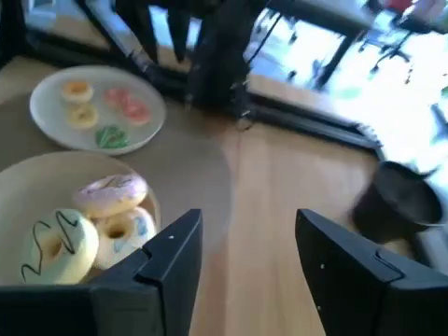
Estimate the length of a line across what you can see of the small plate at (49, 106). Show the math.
Actual size: about 19.8 cm
Edge pixels: (30, 98), (163, 119)
Size in pixels = sqrt((163 - 30)^2 + (119 - 98)^2) = 135 px
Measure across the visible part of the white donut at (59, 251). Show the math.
Actual size: about 7.6 cm
Edge pixels: (23, 246), (97, 246)
Size in pixels = 97 - 23 = 74 px
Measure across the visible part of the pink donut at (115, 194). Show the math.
Actual size: about 7.7 cm
Edge pixels: (77, 206), (145, 184)
Size in pixels = sqrt((145 - 77)^2 + (206 - 184)^2) = 71 px
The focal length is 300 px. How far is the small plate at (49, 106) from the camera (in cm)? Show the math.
Distance from the camera = focal length * actual size / size in pixels = 300 * 19.8 / 135 = 44.0 cm
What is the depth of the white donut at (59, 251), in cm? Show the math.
Distance from the camera = focal length * actual size / size in pixels = 300 * 7.6 / 74 = 30.8 cm
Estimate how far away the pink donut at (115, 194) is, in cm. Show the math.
Distance from the camera = focal length * actual size / size in pixels = 300 * 7.7 / 71 = 32.5 cm
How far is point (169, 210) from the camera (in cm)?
42.0
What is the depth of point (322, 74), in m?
2.795
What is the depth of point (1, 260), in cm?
30.9
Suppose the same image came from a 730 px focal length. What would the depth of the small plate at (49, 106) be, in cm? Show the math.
Distance from the camera = focal length * actual size / size in pixels = 730 * 19.8 / 135 = 107.1 cm
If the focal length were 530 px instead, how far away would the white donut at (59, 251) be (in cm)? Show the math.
Distance from the camera = focal length * actual size / size in pixels = 530 * 7.6 / 74 = 54.4 cm
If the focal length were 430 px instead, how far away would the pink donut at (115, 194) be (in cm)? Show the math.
Distance from the camera = focal length * actual size / size in pixels = 430 * 7.7 / 71 = 46.6 cm
